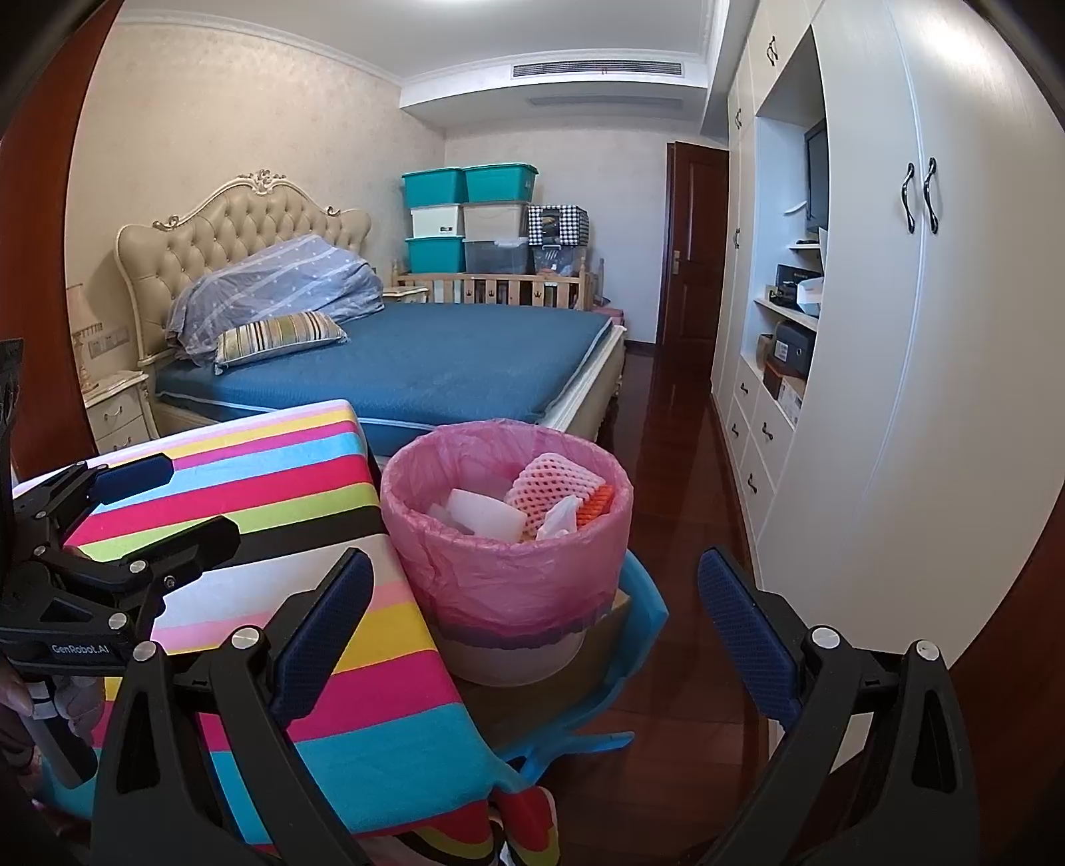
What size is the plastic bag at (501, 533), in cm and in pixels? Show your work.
Actual size: about 20.1 cm
Endpoints: (387, 527), (627, 541)
Apparent size = sqrt((627 - 387)^2 + (541 - 527)^2) = 240 px
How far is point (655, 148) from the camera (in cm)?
316.2
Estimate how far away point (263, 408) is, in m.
1.131
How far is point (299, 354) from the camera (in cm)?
138.9
